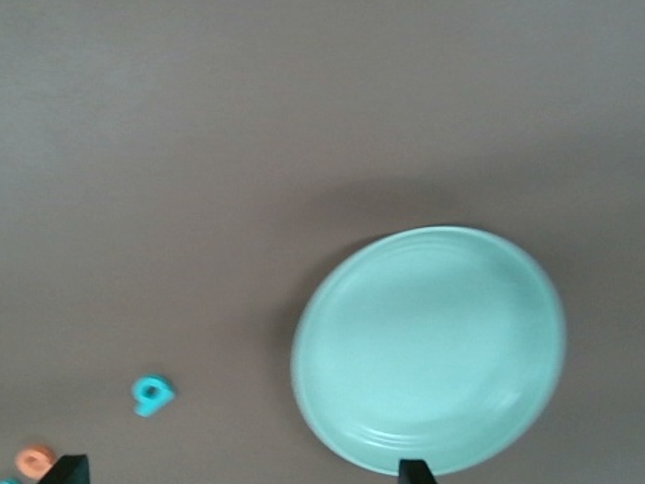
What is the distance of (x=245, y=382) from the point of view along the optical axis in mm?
401

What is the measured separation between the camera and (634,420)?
1.468 feet

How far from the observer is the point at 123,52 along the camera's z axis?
0.342 meters

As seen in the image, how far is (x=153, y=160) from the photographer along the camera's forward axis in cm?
35.8

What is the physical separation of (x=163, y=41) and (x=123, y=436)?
29.4 centimetres

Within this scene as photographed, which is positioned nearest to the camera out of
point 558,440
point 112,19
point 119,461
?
point 112,19

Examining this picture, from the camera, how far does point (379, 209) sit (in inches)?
15.12

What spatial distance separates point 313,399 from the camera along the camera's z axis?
0.385 meters

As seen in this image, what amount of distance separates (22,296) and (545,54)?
40.3 centimetres

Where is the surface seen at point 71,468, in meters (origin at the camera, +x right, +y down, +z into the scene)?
(-0.066, 0.059, 0.130)

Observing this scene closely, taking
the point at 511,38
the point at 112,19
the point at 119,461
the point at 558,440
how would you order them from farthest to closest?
the point at 558,440 → the point at 119,461 → the point at 511,38 → the point at 112,19

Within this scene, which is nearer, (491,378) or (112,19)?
(112,19)

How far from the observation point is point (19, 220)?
35.5 centimetres

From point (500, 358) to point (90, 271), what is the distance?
12.42 inches

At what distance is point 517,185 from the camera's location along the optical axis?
39.3 centimetres

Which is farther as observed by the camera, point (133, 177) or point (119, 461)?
point (119, 461)

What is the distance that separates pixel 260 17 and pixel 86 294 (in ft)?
0.742

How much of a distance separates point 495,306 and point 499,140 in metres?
0.122

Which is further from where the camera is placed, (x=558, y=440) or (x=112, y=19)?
(x=558, y=440)

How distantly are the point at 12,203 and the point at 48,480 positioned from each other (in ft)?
0.934

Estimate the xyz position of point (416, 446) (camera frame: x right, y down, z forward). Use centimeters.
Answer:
(7.4, 16.3, 41.6)

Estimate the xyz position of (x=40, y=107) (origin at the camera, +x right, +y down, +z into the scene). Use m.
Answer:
(-0.187, -0.089, 0.342)

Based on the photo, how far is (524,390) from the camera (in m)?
0.411
